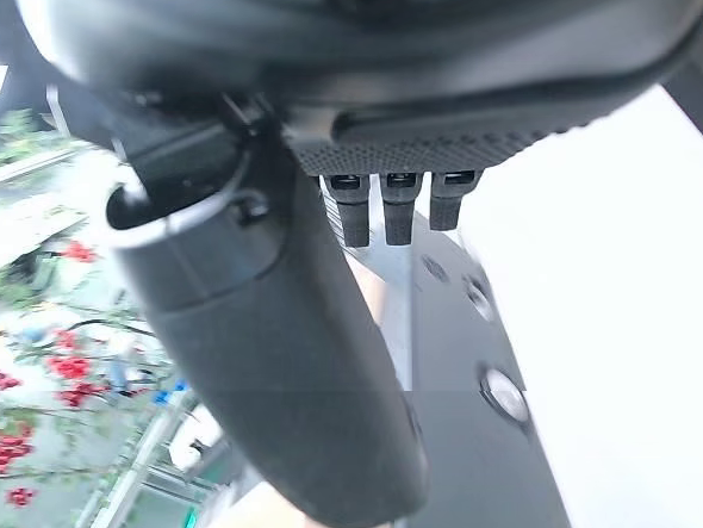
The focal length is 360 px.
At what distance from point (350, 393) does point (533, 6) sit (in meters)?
0.067

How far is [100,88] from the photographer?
4.3cm

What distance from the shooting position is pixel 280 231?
59 millimetres

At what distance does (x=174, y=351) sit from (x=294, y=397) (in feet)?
0.078

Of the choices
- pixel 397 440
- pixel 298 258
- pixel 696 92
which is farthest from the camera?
pixel 696 92

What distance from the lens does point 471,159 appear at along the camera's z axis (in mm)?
66

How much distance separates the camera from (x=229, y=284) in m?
0.057

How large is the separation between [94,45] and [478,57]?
40 millimetres

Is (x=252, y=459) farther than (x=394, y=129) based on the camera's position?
Yes

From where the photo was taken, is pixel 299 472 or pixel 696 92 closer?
pixel 299 472

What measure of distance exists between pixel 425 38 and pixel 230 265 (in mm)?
39

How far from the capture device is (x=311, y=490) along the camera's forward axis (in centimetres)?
8.2

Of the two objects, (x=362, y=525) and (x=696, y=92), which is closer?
(x=362, y=525)

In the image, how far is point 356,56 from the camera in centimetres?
4.1

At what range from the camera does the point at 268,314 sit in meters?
0.060

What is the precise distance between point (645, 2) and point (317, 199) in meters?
0.052

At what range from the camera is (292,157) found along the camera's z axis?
2.45 inches

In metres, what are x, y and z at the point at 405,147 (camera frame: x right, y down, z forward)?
(0.009, -0.020, 0.063)

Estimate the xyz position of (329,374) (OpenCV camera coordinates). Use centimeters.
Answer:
(-0.4, 2.2, 7.1)

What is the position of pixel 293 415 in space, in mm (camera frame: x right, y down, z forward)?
(-11, 30, 71)

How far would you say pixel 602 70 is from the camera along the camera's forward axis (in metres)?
0.039

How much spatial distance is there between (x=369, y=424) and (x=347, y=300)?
0.029 m

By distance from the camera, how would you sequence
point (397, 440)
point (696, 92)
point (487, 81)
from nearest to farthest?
1. point (487, 81)
2. point (397, 440)
3. point (696, 92)
